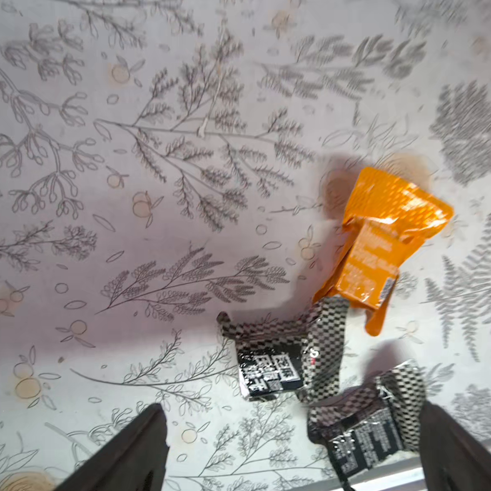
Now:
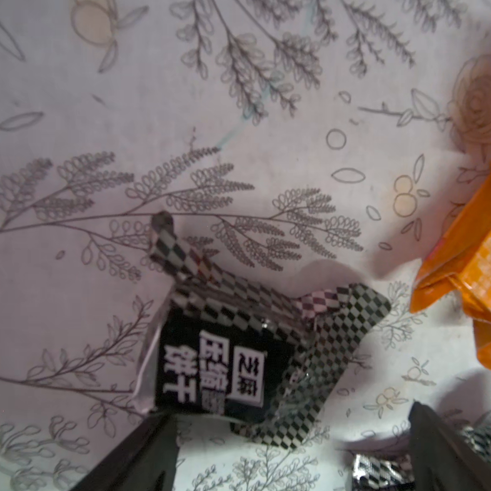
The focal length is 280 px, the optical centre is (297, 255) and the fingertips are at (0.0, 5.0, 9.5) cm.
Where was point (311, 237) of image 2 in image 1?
[259, 280]
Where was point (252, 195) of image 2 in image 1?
[223, 266]
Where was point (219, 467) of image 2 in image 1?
[231, 425]
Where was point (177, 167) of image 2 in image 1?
[184, 261]
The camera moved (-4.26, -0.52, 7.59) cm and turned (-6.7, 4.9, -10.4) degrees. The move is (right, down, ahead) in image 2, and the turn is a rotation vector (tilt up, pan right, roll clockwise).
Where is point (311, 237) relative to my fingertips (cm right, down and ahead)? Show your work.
In image 1: (259, 280)
Lens distortion: small
Corrected for the turn = (259, 280) rotated by (6.7, -4.9, 10.4) degrees = (233, 238)
Parallax in x = 233 - 311 = -78 px
Pixels from centre = 233 - 297 = -64 px
Depth = (focal length · move right - pixels from centre · move ahead) / parallax = (280 · (-4.26) - (-64) · 7.59) / (-78) = (-1192.8 - (-485.76)) / (-78) = -707.04 / (-78) = 9.1 cm
Right of the camera = (x - centre x) · depth / focal length = (311 - 297) · 9.1 / 280 = 0.5 cm
Down from the camera = (y - centre y) · depth / focal length = (237 - 255) · 9.1 / 280 = -0.6 cm
Offset = (right, down, depth) - fingertips = (0.5, -0.6, 9.1) - (0.0, 5.0, 9.5) = (0.5, -5.6, -0.4) cm
Between the fingers? no
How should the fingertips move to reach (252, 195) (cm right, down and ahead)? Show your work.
In image 1: (223, 266)
Lens distortion: small
Corrected for the turn = (223, 266) rotated by (6.7, -4.9, 10.4) degrees = (199, 217)
Parallax in x = 199 - 252 = -53 px
Pixels from centre = 199 - 297 = -98 px
Depth = (focal length · move right - pixels from centre · move ahead) / parallax = (280 · (-4.26) - (-98) · 7.59) / (-53) = (-1192.8 - (-743.82)) / (-53) = -448.98 / (-53) = 8.5 cm
Right of the camera = (x - centre x) · depth / focal length = (252 - 297) · 8.5 / 280 = -1.4 cm
Down from the camera = (y - centre y) · depth / focal length = (195 - 255) · 8.5 / 280 = -1.8 cm
Offset = (right, down, depth) - fingertips = (-1.4, -1.8, 8.5) - (0.0, 5.0, 9.5) = (-1.4, -6.8, -1.0) cm
Between the fingers? no
